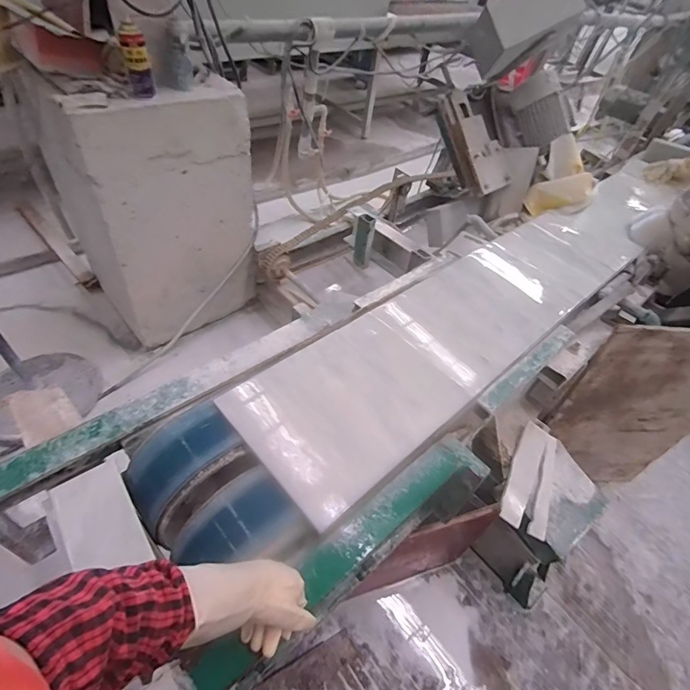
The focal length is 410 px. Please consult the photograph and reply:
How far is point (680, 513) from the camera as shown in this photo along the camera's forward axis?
4.947 feet

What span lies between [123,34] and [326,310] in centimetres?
97.7

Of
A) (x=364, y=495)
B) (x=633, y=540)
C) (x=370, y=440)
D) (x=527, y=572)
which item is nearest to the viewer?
(x=364, y=495)

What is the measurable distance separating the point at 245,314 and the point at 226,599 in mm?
1590

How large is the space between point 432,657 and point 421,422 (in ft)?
2.72

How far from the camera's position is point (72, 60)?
1142 millimetres

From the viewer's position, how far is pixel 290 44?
1.79m

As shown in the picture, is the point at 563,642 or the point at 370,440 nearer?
the point at 370,440

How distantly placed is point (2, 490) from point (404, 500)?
635 millimetres

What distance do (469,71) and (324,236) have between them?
0.98 metres

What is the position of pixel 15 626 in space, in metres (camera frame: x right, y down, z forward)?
(-0.209, 0.179, 0.254)

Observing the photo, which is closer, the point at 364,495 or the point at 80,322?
the point at 364,495

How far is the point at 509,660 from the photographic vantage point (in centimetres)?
113.7

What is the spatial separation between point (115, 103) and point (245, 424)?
1.03 metres

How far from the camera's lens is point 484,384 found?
83.2cm

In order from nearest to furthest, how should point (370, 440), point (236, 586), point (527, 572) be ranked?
point (236, 586) < point (370, 440) < point (527, 572)

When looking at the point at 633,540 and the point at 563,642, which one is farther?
the point at 633,540

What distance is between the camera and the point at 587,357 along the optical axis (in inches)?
40.17

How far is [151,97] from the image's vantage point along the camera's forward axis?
1183 millimetres

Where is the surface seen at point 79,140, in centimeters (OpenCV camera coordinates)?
(-70.7, -54.1, 108.6)

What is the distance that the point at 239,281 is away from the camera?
70.49 inches

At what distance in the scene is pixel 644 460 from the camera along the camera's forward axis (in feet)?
4.72

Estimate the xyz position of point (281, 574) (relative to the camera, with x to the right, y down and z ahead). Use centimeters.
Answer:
(-8.2, 29.7, 52.0)
